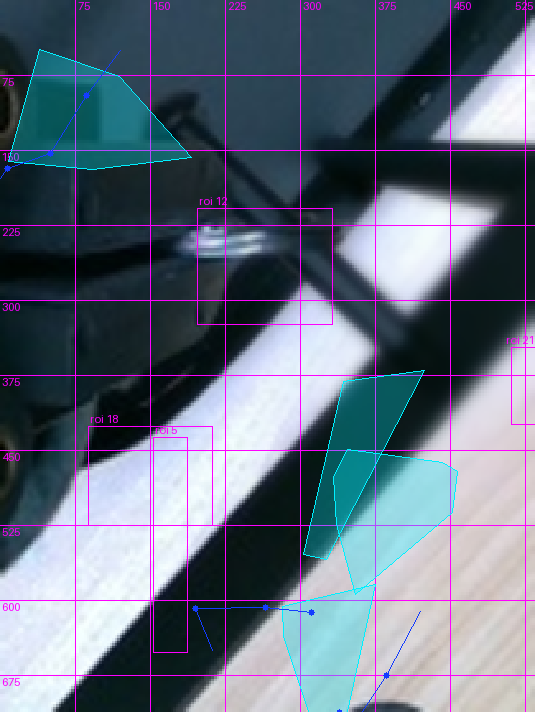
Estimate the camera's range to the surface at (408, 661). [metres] 0.335 m
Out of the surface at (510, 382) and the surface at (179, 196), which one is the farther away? The surface at (510, 382)
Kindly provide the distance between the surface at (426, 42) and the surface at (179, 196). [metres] 0.213 m
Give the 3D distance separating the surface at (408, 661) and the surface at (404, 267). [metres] 0.125 m
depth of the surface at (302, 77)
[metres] 0.282 m
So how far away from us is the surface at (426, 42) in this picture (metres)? 0.284 m
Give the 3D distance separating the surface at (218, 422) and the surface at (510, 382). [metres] 0.093 m
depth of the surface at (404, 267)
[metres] 0.306 m
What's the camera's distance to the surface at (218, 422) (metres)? 0.306 m
